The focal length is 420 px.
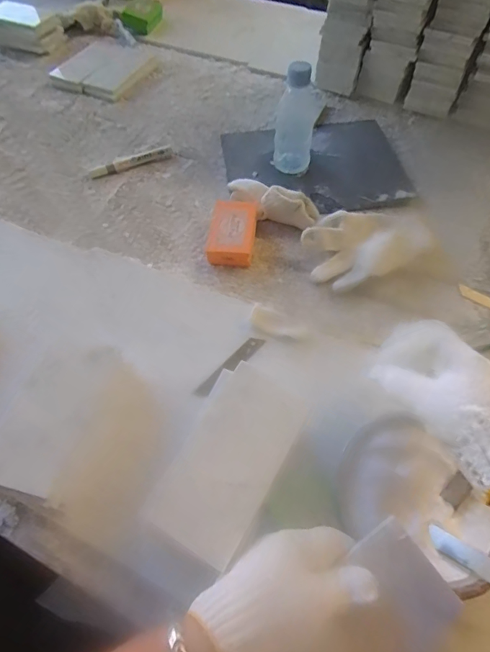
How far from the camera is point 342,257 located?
574mm

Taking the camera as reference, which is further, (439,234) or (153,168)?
(153,168)

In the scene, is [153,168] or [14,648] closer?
[14,648]

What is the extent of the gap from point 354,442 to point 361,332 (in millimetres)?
164

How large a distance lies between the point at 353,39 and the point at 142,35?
46.1 centimetres

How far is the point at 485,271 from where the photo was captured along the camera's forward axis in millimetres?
568

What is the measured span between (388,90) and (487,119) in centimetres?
17.5

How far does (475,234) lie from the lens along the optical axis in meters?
0.595

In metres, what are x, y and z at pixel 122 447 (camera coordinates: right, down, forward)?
(-0.122, 0.122, 0.425)

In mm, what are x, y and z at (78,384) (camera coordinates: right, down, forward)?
(-162, 57, 415)

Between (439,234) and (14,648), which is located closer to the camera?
(14,648)

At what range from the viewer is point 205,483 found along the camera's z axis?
33.2 cm

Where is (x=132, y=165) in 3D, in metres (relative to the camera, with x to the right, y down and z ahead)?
(-0.186, -0.266, 0.703)

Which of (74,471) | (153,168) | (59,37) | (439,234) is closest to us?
(74,471)

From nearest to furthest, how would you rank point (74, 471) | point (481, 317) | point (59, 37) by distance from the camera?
point (74, 471) < point (481, 317) < point (59, 37)

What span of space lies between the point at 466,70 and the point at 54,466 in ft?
2.672

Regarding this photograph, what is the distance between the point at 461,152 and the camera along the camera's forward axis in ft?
2.292

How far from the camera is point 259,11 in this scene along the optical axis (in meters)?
0.954

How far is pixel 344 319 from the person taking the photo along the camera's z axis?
53.2cm

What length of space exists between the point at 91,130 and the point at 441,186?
0.609 metres

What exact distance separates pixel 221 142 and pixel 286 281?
32.6 cm

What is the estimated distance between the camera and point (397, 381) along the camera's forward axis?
33.7 cm

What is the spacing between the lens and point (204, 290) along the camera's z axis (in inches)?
22.11
